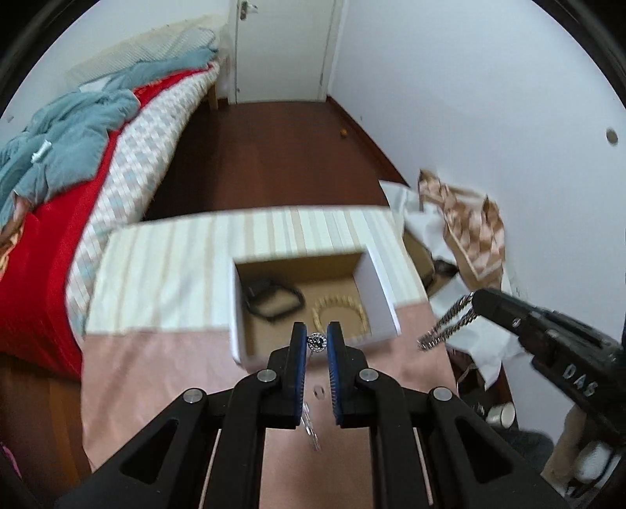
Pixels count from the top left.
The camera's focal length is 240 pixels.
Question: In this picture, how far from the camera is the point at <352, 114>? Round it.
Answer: 1.63 m.

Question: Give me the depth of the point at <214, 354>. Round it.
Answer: 0.28 m.

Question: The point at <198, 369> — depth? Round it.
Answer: 0.26 m.

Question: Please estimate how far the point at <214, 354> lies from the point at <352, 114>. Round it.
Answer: 1.93 m.

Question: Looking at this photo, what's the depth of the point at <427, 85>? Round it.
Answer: 0.80 m.

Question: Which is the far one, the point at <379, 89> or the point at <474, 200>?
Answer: The point at <379, 89>.

